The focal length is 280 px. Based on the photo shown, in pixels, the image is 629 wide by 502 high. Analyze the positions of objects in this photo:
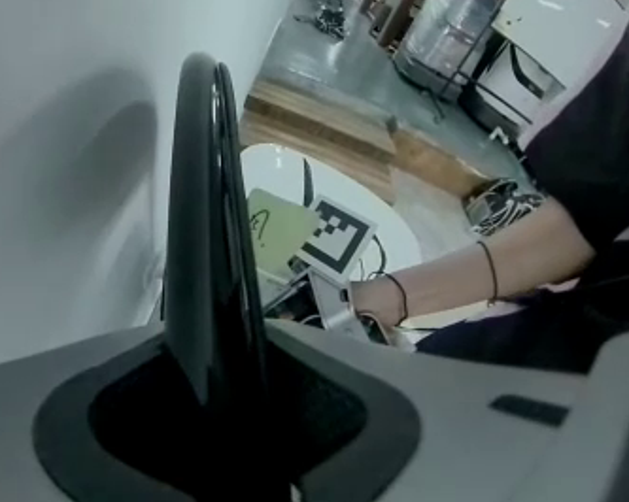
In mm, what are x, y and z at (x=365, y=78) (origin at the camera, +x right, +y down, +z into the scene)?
(517, -1430, 2236)

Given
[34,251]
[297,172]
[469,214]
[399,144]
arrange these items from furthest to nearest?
[469,214] → [399,144] → [297,172] → [34,251]

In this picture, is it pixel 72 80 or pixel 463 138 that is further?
pixel 463 138

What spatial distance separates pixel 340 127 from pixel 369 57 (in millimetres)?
1541

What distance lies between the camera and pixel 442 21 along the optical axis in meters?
2.194

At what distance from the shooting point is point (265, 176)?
2.538ft

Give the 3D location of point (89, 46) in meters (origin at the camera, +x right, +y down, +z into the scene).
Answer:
(-0.114, -0.107, 0.093)

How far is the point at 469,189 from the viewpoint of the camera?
7.554 ft

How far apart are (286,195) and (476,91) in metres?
2.971

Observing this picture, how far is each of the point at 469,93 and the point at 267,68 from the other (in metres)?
2.240

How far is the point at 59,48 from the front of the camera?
0.239 ft

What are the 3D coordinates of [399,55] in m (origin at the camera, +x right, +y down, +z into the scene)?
(1.037, -1.980, 2.688)

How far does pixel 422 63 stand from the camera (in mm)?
2479

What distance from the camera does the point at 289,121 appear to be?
168.6 centimetres

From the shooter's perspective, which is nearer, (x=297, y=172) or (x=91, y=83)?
(x=91, y=83)

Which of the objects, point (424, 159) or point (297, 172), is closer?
point (297, 172)

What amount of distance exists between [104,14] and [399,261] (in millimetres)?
957

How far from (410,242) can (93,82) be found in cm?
104.1

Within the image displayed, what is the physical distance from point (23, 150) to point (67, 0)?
3.05 inches

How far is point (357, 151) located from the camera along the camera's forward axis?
1.861 meters

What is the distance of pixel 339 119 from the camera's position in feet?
5.898

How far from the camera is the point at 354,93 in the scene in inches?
77.64

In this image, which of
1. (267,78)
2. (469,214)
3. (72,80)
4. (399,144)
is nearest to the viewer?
(72,80)
